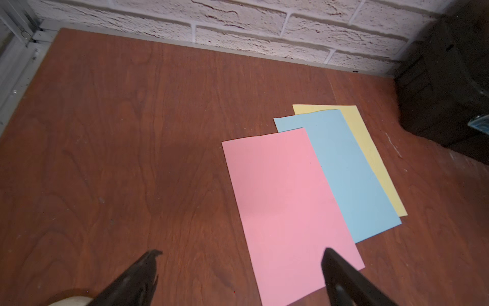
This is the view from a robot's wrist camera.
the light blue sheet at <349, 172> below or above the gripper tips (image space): above
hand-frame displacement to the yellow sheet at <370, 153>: 240 millimeters right; 49 millimeters down; 222 millimeters forward
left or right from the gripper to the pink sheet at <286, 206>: right
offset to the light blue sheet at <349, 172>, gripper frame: 183 millimeters right; 64 millimeters down; 186 millimeters forward
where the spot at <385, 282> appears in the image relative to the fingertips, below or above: below
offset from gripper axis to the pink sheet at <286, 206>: 65 millimeters right; 83 millimeters down
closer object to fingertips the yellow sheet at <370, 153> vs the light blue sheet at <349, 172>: the light blue sheet
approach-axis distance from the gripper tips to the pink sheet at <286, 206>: 128 millimeters
